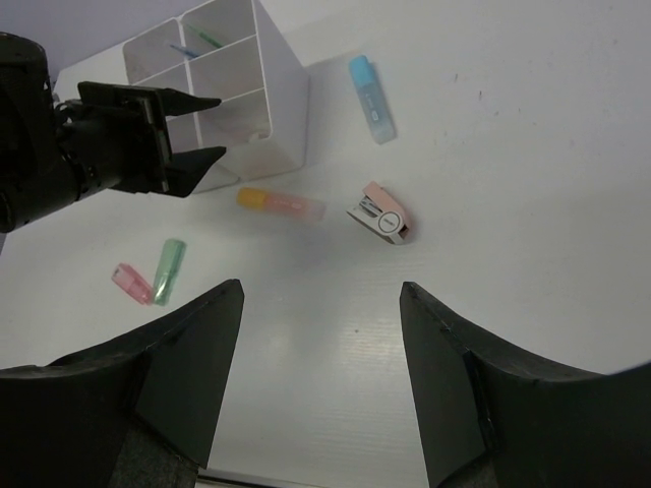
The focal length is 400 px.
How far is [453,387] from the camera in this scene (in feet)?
0.28

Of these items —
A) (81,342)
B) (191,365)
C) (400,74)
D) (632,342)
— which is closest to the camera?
(191,365)

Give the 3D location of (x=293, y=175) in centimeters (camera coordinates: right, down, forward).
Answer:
(-4.9, -7.8, 47.3)

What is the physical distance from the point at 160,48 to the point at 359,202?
12.20 inches

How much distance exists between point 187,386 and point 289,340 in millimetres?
317

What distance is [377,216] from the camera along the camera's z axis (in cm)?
38.5

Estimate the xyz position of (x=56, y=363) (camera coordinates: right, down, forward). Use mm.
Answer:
(-54, 24, 77)

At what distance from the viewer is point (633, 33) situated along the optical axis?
0.36 meters

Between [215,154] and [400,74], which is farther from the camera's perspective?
[400,74]

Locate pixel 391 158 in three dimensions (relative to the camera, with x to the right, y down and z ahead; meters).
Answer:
(0.060, -0.088, 0.424)

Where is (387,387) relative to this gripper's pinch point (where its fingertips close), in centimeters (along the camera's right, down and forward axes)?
(5.3, 11.1, 20.4)

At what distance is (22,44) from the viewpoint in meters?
0.23

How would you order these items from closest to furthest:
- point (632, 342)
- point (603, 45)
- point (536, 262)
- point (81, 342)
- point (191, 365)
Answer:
point (191, 365), point (632, 342), point (536, 262), point (603, 45), point (81, 342)

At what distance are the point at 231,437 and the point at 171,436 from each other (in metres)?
0.36

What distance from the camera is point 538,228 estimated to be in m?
0.34

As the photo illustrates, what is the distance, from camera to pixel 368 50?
1.592 ft

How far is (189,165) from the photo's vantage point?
0.38m

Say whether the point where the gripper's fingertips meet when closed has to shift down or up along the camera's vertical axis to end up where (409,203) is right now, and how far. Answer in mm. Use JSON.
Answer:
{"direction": "up", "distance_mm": 56}

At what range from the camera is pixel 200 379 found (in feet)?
0.35

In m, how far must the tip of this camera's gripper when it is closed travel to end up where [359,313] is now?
0.24

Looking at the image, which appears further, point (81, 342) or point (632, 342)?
point (81, 342)

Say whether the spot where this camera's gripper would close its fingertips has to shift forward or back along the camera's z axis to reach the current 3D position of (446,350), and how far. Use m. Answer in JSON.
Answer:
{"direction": "back", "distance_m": 0.060}

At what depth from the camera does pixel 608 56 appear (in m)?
0.36

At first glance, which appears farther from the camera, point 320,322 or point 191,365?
point 320,322

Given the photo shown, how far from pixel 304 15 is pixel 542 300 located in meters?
0.48

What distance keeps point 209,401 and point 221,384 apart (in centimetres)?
1.1

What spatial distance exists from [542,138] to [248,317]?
1.130 feet
